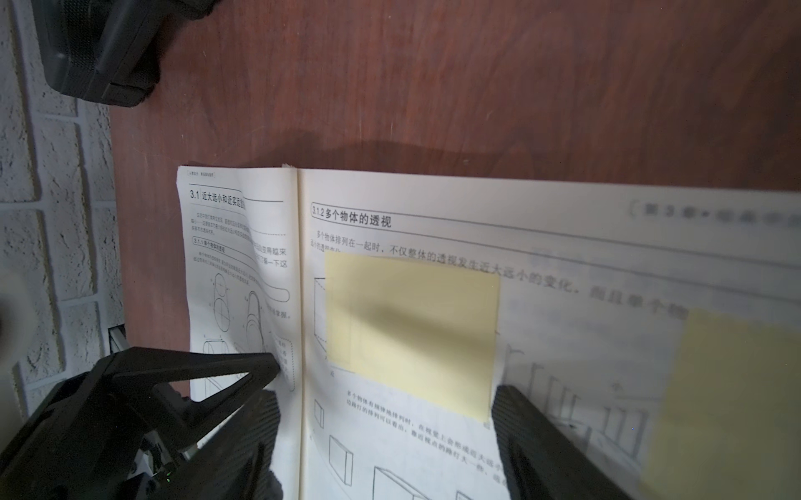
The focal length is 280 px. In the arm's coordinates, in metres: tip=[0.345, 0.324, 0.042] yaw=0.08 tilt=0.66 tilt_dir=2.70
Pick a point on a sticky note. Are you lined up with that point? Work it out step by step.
Sticky note: pixel (410, 315)
Going straight down, the gripper lands at: (425, 367)
Offset right in the picture ≈ -0.007 m
Offset up in the picture ≈ 0.020 m
Picture right, in the arm's axes = (cos(yaw), sin(yaw)) = (cos(0.08), sin(0.08)) = (0.997, 0.080)
Picture up, in the arm's axes = (-sin(yaw), cos(yaw)) = (-0.080, 0.997)
Move = offset right × picture right + offset up × picture up = -0.007 × (0.997, 0.080) + 0.020 × (-0.080, 0.997) = (-0.009, 0.019) m
Target = tip + move = (0.345, 0.324) + (-0.009, 0.019) = (0.336, 0.343) m
Distance to move = √((-0.009)² + 0.019²) = 0.021 m
Lined up (within 0.02 m)? 0.021 ≥ 0.02, so no
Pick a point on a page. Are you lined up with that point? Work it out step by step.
Page: pixel (243, 313)
Going straight down, the gripper lands at: (425, 367)
Offset right in the picture ≈ -0.153 m
Offset up in the picture ≈ -0.015 m (measured in the arm's xy plane; from this camera angle, the point appears above the landing spot)
Picture right, in the arm's axes = (cos(yaw), sin(yaw)) = (cos(0.08), sin(0.08)) = (0.997, 0.080)
Picture up, in the arm's axes = (-sin(yaw), cos(yaw)) = (-0.080, 0.997)
Move = offset right × picture right + offset up × picture up = -0.153 × (0.997, 0.080) + (-0.015) × (-0.080, 0.997) = (-0.151, -0.027) m
Target = tip + move = (0.345, 0.324) + (-0.151, -0.027) = (0.194, 0.297) m
Distance to move = √((-0.151)² + (-0.027)²) = 0.153 m
Lined up (within 0.02 m)? 0.153 ≥ 0.02, so no
